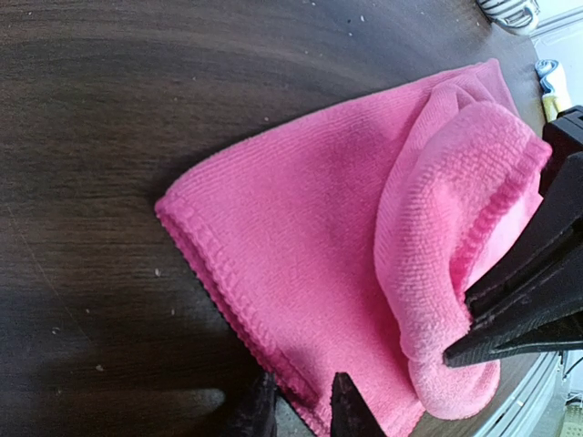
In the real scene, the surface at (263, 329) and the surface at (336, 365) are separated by 3.4 centimeters, point to point.
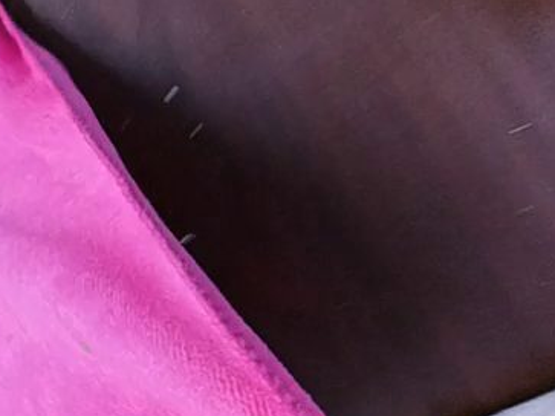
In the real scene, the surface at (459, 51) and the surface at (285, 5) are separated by 8.5 centimeters, point to point.
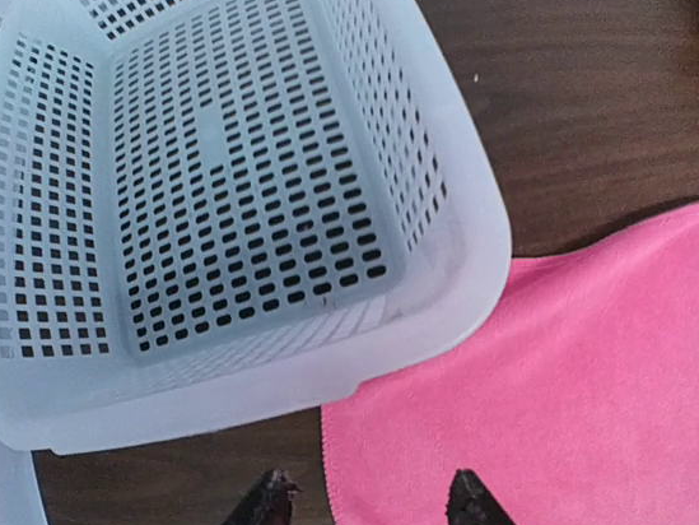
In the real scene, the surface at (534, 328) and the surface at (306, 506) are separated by 16.6 centimeters, point to point.
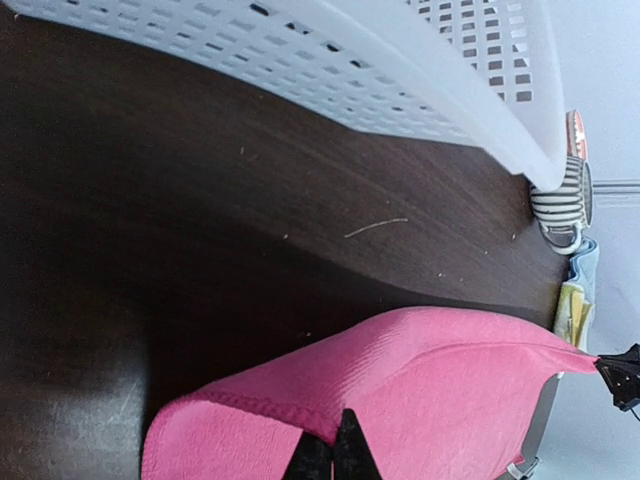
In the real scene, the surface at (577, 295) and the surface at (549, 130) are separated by 52.1 centimeters, point to point.
